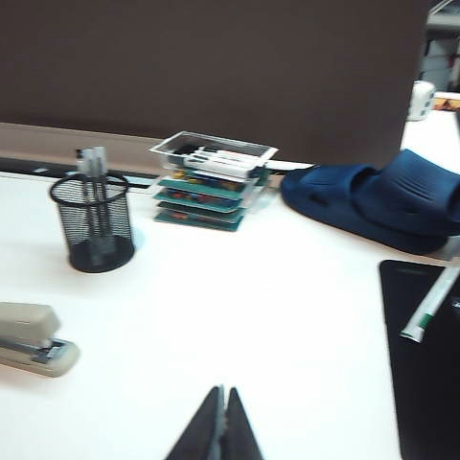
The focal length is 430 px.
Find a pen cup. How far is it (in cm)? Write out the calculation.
Position in the image: (92, 205)
Edge pixels: (88, 177), (96, 272)
Size in the image = sqrt((96 - 88)**2 + (272 - 177)**2) = 95 px
True size ~ 11.8 cm
Distance = focal length * true size / size in the image = 430 * 11.8 / 95 = 53.4 cm
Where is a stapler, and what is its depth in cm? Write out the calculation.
Position in the image: (5, 333)
Edge pixels: (13, 366), (18, 303)
Size in the image = sqrt((18 - 13)**2 + (366 - 303)**2) = 63 px
True size ~ 6.2 cm
Distance = focal length * true size / size in the image = 430 * 6.2 / 63 = 42.3 cm
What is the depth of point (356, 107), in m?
0.737
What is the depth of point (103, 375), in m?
0.410
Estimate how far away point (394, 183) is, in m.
0.581
